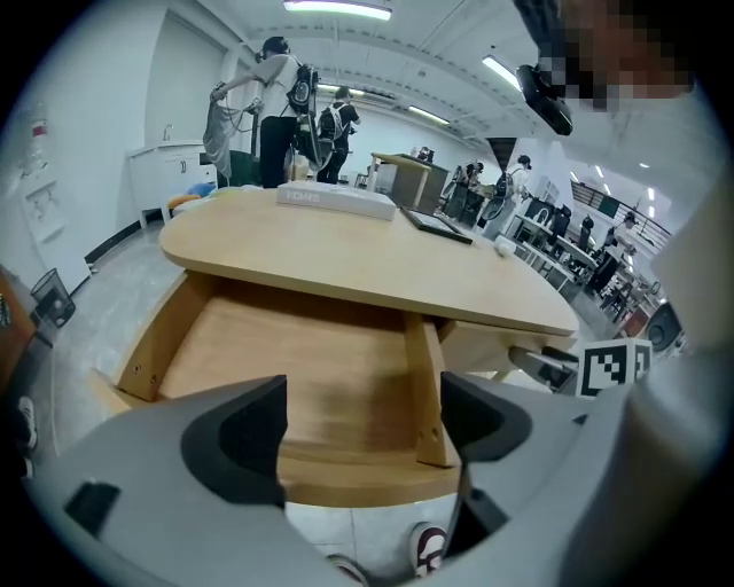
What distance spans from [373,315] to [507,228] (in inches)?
163.37

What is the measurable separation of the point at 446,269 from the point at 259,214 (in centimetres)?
32.8

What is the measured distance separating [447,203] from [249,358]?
491.1cm

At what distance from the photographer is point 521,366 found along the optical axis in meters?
0.18

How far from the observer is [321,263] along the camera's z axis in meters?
0.18

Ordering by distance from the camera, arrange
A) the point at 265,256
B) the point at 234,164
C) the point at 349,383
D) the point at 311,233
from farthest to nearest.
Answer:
the point at 234,164, the point at 311,233, the point at 349,383, the point at 265,256

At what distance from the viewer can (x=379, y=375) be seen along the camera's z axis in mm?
211

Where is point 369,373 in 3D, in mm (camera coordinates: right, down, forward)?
(5, 104, 211)

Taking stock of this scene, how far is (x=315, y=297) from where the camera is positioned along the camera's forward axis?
281 mm

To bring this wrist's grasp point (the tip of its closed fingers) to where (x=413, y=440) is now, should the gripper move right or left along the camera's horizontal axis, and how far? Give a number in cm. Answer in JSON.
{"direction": "right", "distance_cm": 4.6}

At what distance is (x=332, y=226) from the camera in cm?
27.6

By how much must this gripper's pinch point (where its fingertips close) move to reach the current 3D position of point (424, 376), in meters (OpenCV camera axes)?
(0.057, 0.039, 0.064)

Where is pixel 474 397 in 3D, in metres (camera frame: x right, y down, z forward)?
(0.065, 0.064, 0.086)

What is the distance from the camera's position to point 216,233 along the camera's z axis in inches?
7.42

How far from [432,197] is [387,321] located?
1538mm

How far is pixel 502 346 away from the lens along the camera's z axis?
0.682ft

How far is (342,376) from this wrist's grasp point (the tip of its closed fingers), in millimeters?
111

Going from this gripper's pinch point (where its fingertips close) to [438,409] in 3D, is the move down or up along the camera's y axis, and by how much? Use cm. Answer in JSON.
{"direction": "down", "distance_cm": 5.4}

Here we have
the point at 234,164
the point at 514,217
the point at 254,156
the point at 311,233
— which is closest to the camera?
the point at 311,233

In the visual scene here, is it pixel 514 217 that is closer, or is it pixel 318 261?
pixel 318 261

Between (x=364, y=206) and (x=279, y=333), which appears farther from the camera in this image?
(x=364, y=206)

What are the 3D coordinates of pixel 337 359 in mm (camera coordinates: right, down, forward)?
(-37, 87, 216)

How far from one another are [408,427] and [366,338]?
0.13 metres

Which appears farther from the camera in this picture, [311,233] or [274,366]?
[311,233]

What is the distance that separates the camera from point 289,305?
0.26 meters

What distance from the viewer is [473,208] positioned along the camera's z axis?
3.94m

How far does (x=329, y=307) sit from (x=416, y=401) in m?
0.18
